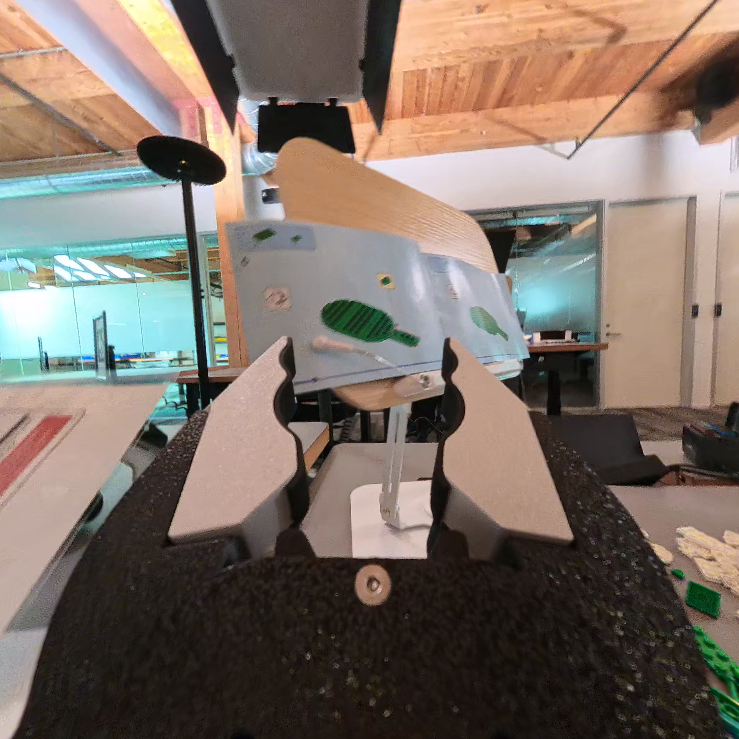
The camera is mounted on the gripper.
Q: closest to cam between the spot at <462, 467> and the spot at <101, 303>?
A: The spot at <462, 467> is nearer.
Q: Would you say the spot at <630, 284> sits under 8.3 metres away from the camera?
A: Yes.
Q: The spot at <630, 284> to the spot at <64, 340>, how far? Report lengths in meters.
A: Roughly 7.06 metres.
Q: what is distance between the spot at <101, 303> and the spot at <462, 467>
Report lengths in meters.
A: Around 5.44 metres.
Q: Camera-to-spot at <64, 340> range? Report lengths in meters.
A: Roughly 4.03 metres.
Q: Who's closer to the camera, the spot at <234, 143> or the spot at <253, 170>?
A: Pretty sure it's the spot at <234, 143>.
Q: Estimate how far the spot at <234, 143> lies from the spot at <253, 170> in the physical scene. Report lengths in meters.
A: Roughly 0.40 metres.
